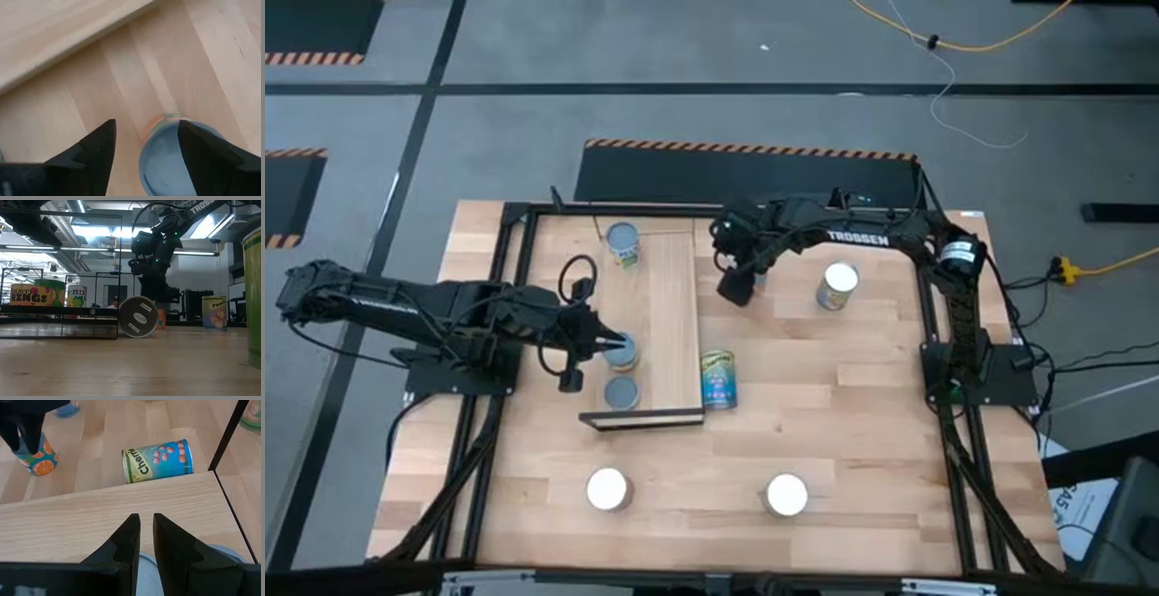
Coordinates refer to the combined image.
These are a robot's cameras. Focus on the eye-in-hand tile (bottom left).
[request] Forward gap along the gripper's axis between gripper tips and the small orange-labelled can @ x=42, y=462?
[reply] 26.5 centimeters.
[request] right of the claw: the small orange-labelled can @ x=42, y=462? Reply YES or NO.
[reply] NO.
